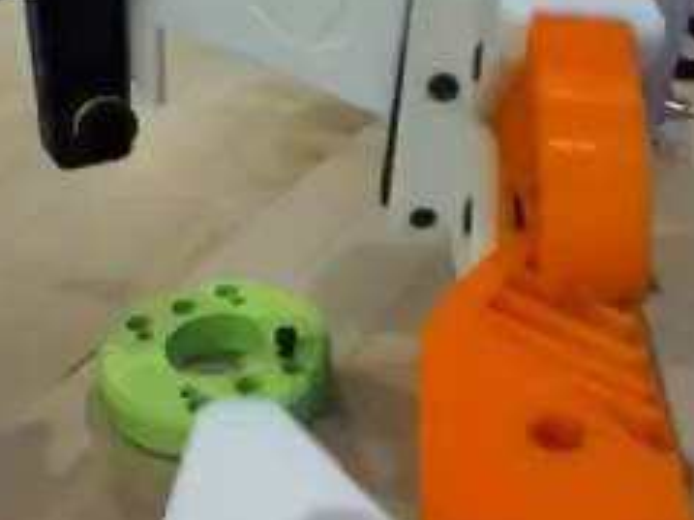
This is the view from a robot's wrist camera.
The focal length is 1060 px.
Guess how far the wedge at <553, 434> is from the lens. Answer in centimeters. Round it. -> 16 centimeters
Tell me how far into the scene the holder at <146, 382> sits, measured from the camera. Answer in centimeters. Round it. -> 40 centimeters
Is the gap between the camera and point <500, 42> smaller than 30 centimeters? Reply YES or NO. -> YES
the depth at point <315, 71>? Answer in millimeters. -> 304 millimeters
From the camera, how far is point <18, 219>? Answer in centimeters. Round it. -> 54 centimeters
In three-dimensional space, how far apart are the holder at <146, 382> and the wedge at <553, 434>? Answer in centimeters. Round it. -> 27 centimeters
